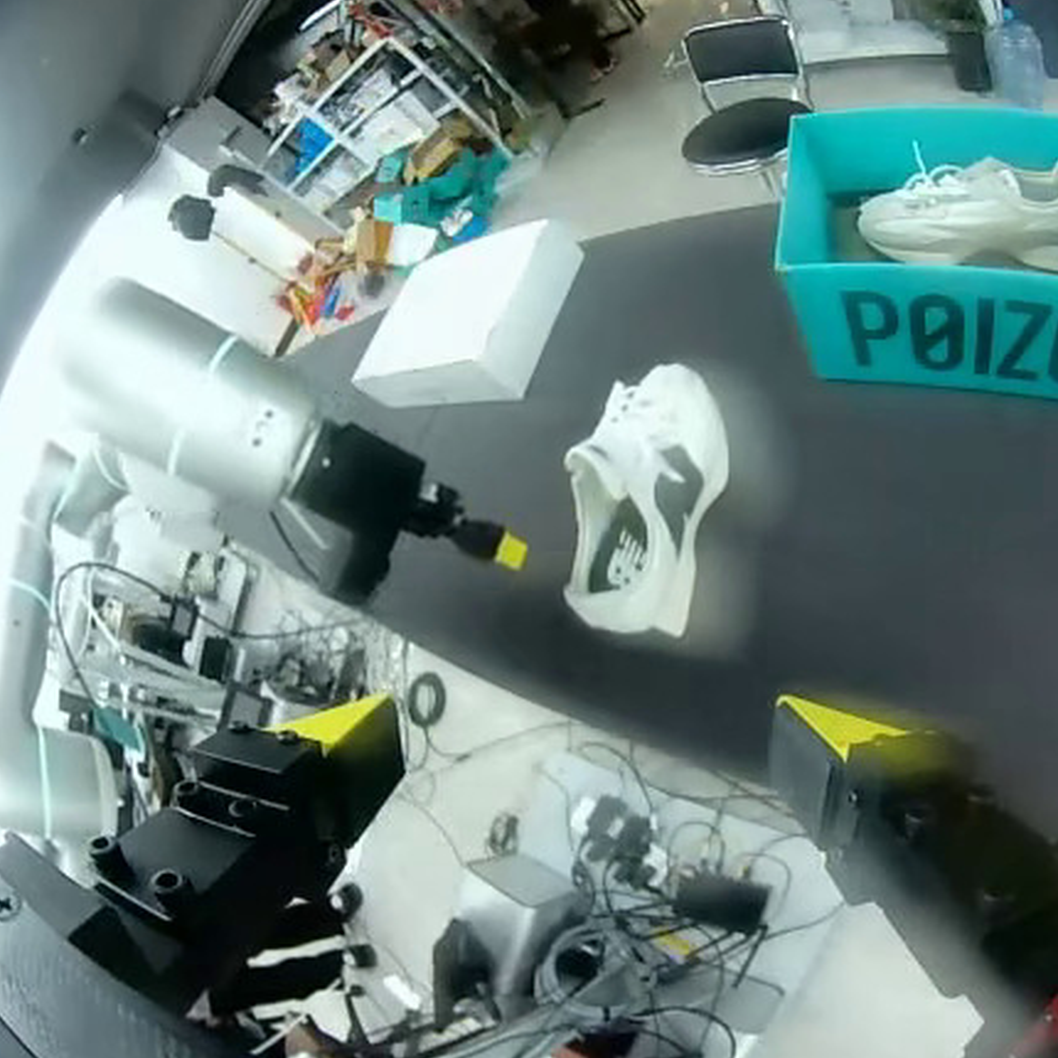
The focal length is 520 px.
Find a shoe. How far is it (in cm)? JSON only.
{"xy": [650, 468], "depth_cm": 46.5}
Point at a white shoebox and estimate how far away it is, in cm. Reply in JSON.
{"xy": [471, 321], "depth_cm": 70.0}
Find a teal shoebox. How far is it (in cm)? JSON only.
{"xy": [995, 328], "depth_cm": 30.9}
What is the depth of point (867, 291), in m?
0.349
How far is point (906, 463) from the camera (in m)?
0.413
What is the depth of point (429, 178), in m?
2.748
